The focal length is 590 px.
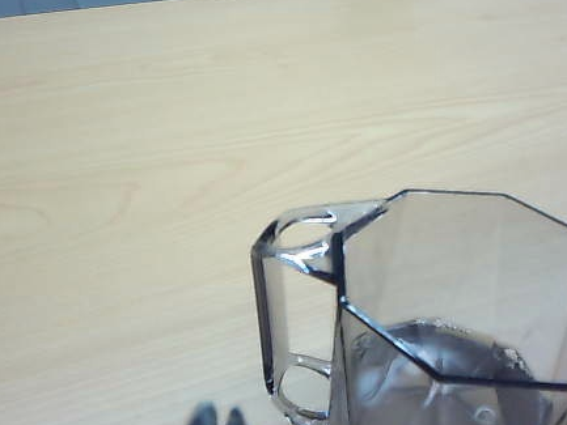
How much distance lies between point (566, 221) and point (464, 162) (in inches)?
3.06

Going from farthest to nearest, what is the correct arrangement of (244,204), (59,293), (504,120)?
1. (504,120)
2. (244,204)
3. (59,293)

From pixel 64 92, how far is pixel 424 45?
33.8cm

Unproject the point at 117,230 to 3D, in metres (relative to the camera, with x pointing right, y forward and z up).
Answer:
(-0.095, 0.341, -0.010)

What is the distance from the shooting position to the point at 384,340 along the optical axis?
0.475ft

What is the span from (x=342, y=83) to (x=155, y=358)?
0.314 m

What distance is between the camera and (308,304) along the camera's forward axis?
0.296 m

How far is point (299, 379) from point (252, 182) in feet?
0.511

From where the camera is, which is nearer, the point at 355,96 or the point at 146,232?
the point at 146,232

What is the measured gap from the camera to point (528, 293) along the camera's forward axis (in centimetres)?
19.8

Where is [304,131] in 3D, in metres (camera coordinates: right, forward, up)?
(0.016, 0.437, 0.060)

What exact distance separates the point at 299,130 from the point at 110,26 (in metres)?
0.294

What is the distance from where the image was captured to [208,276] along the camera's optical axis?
0.311 meters

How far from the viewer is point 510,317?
0.210 meters

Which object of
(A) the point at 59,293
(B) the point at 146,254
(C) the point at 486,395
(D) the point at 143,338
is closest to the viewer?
(C) the point at 486,395

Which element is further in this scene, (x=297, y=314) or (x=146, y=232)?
(x=146, y=232)

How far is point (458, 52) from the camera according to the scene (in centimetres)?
56.3

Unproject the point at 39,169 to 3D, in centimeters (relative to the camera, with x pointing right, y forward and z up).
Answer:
(-16.2, 39.3, 2.9)

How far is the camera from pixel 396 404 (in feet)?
0.506

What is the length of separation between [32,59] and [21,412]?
391mm

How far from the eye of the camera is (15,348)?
0.895ft

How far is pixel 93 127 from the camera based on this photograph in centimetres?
43.9

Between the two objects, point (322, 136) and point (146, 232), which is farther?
point (322, 136)
